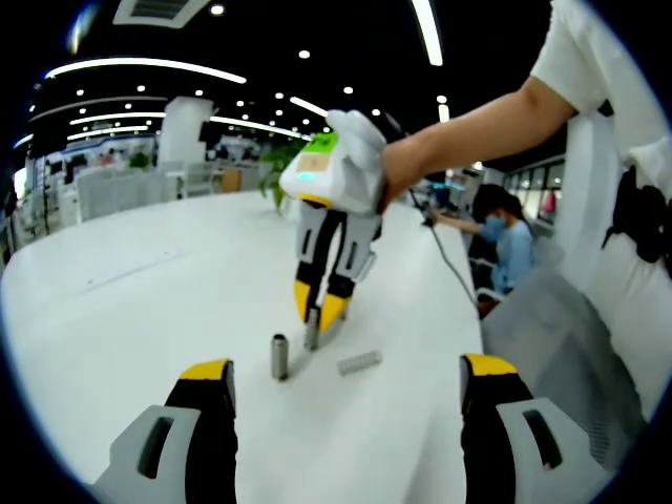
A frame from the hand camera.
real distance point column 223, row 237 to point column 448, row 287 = 55.8 cm
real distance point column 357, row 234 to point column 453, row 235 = 100.7 cm
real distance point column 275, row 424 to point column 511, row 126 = 39.6 cm
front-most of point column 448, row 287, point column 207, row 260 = Point column 207, row 260
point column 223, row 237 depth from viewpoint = 50.4 cm
